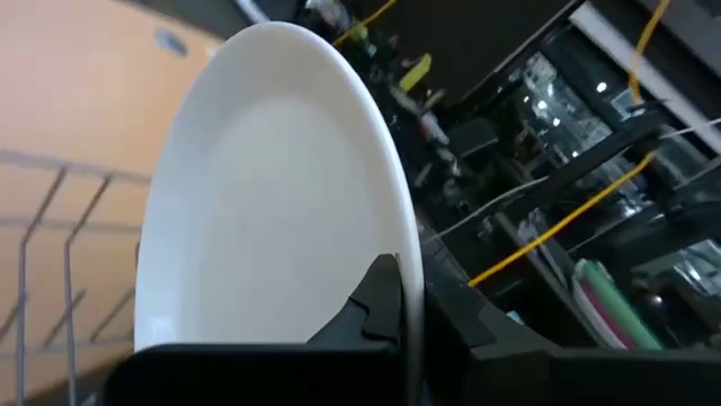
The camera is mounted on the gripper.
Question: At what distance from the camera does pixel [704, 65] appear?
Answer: Roughly 232.2 cm from the viewpoint.

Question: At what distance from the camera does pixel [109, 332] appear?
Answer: Roughly 38.4 cm from the viewpoint.

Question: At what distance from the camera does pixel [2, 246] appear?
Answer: Roughly 36.8 cm from the viewpoint.

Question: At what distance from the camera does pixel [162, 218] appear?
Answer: Roughly 20.0 cm from the viewpoint.

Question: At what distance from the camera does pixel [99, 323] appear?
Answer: Roughly 38.4 cm from the viewpoint.

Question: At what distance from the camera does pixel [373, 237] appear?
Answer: Roughly 12.2 cm from the viewpoint.

